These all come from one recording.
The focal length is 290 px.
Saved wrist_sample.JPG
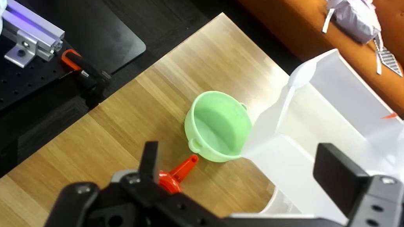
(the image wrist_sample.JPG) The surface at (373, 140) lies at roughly 19.8 inches from the camera.
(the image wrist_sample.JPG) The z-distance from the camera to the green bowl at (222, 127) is 26.5 inches.
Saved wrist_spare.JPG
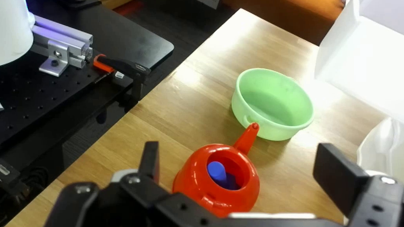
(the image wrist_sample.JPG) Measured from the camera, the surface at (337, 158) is 5.6 inches away.
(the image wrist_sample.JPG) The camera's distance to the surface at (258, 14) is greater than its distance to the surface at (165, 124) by 66.9 inches.
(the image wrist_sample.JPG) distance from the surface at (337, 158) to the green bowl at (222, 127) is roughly 20.9 inches
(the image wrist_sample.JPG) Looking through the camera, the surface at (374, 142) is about 19.8 inches away.
